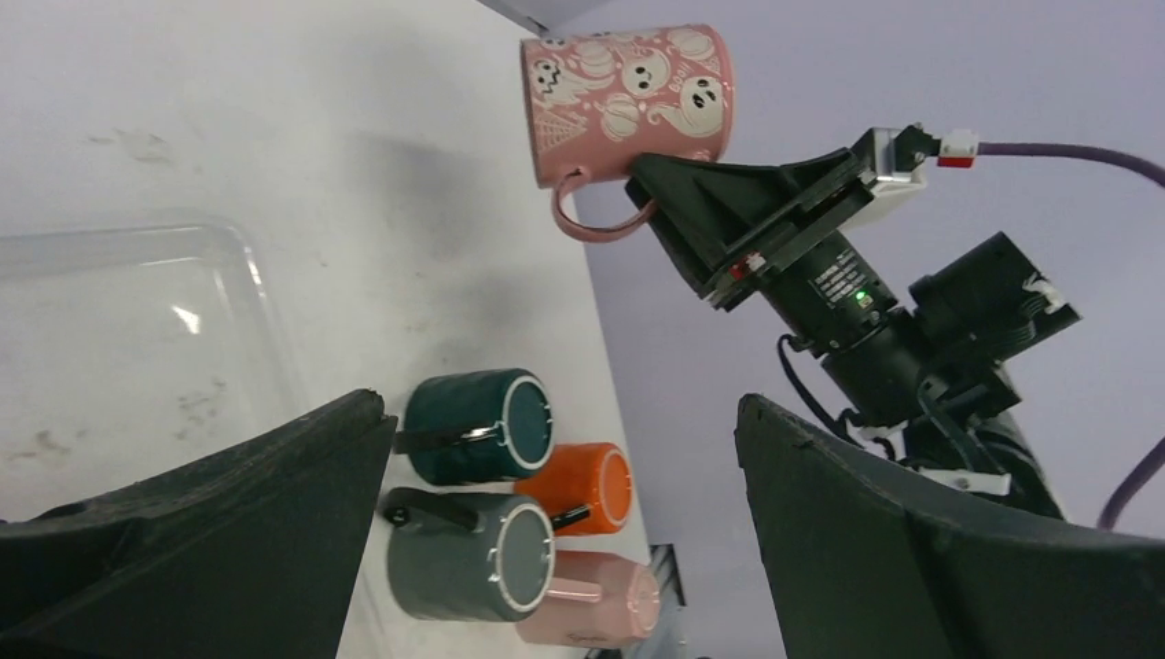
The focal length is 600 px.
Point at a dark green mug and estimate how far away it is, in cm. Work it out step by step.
Location: (474, 438)
Edge pixels: (468, 374), (478, 482)
Size in the image = √((478 − 468)² + (482 − 374)²) = 108 px
Actual size ≈ 7.9 cm
Distance = focal length × actual size ÷ size in the image = 600 × 7.9 ÷ 108 = 43.9 cm
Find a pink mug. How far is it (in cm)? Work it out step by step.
Location: (628, 89)
Edge pixels: (532, 144), (730, 125)
Size in the image = √((730 − 532)² + (144 − 125)²) = 199 px
Actual size ≈ 11.4 cm
Distance = focal length × actual size ÷ size in the image = 600 × 11.4 ÷ 199 = 34.4 cm
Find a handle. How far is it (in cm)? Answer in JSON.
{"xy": [405, 500], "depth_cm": 38.7}
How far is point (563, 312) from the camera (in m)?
0.691
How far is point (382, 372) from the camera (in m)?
0.435
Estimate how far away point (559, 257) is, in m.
0.703
